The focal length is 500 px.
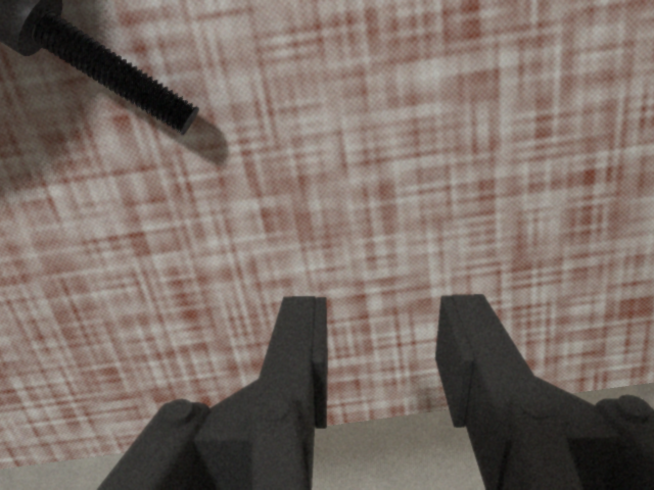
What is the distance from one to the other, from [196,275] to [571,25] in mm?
172

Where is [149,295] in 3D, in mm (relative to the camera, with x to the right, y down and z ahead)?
(-77, 22, 219)

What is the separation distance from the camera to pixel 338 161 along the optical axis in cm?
19.5

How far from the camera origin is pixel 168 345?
0.755ft

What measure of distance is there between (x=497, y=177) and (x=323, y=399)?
0.14m

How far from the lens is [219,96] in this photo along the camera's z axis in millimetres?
184

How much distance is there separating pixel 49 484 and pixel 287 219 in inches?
52.27

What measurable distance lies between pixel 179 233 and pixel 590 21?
0.17 metres

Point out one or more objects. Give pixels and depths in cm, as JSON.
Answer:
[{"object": "bolt", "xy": [85, 54], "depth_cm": 16.2}]

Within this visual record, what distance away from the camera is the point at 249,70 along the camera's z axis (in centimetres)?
18.1

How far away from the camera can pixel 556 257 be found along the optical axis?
21.4 centimetres

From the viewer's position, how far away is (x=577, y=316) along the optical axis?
0.23 metres

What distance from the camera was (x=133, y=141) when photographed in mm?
191

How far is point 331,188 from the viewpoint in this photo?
200 millimetres

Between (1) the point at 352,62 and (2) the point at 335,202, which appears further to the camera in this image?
(2) the point at 335,202

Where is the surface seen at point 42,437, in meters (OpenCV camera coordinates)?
(-0.142, 0.096, 0.252)
